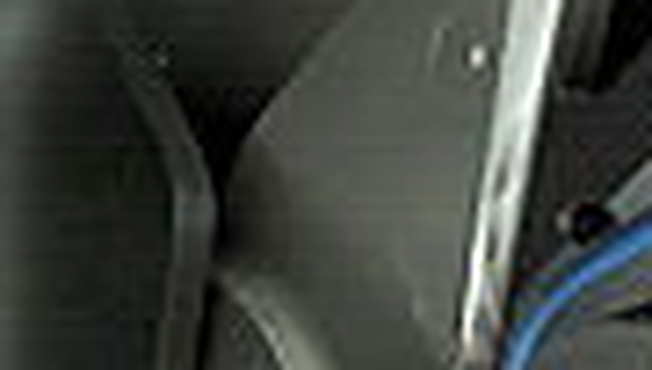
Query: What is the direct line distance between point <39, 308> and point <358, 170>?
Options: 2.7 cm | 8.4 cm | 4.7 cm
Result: 8.4 cm
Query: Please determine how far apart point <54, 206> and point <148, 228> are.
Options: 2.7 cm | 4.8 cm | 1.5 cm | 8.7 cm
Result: 2.7 cm
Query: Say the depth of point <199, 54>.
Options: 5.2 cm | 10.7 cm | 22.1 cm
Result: 22.1 cm
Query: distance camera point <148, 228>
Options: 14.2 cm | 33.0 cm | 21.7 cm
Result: 14.2 cm
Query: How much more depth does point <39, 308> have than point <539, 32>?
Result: 2.4 cm.
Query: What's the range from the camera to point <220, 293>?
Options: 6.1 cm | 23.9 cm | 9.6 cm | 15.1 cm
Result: 15.1 cm
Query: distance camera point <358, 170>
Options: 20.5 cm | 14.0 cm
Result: 14.0 cm
